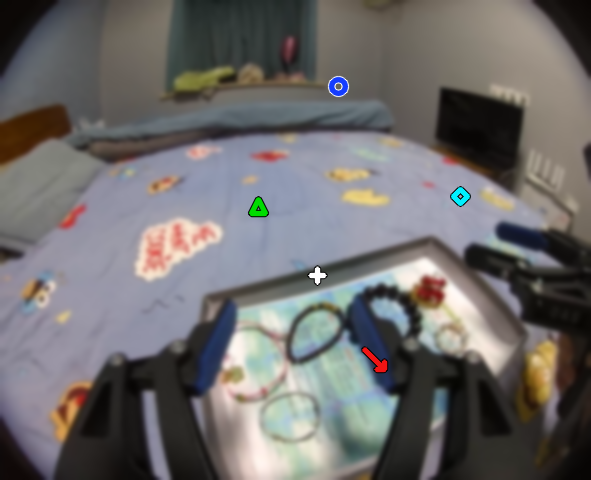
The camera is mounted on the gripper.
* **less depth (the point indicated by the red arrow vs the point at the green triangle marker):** The point indicated by the red arrow.
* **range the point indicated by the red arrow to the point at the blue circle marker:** 255 centimeters.
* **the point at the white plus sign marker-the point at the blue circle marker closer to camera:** The point at the white plus sign marker.
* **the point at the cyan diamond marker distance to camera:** 46 centimeters.
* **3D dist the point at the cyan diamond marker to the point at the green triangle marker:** 49 centimeters.
